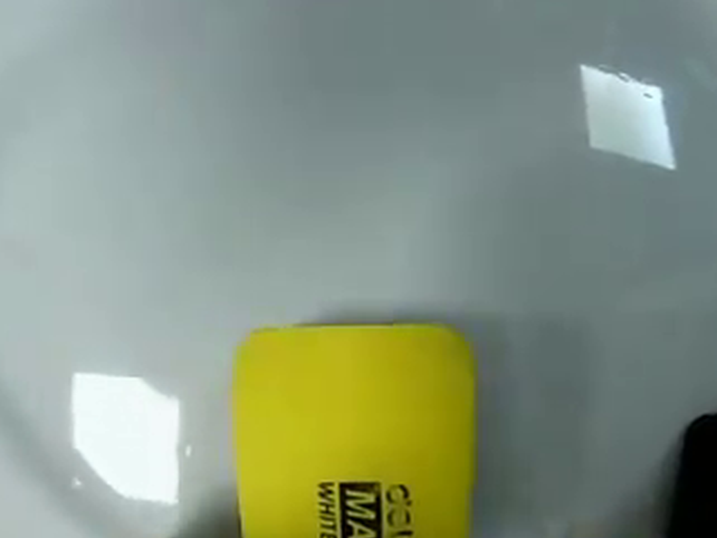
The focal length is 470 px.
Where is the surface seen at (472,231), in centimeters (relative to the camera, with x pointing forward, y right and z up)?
(12.5, 3.0, 1.1)

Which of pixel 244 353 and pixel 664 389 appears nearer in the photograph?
pixel 244 353

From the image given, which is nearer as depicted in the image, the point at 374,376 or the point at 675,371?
the point at 374,376

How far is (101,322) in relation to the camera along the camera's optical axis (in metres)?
0.118

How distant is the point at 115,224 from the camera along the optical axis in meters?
0.123

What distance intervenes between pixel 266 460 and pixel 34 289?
0.093 m

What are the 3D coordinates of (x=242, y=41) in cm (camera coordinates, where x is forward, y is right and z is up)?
(13.6, -3.7, 7.4)

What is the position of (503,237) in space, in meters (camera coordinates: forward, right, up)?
(0.124, 0.039, 0.009)

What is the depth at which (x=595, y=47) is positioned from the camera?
14.0cm

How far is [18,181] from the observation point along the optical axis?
0.126m

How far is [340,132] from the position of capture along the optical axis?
12.9cm

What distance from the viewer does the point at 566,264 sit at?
4.86 inches

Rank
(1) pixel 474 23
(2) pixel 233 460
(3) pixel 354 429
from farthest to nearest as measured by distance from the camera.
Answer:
1. (1) pixel 474 23
2. (2) pixel 233 460
3. (3) pixel 354 429

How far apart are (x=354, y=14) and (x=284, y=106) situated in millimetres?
42

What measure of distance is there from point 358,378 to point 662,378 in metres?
0.096

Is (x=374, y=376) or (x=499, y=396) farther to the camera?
(x=499, y=396)

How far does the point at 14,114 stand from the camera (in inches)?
5.16

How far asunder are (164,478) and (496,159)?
0.128 m

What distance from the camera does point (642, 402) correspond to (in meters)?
0.116

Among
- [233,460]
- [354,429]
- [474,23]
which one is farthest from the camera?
[474,23]

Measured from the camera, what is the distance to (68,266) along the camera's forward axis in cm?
12.0

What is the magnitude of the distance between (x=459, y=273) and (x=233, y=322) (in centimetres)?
6.0

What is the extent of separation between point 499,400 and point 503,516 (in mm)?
33
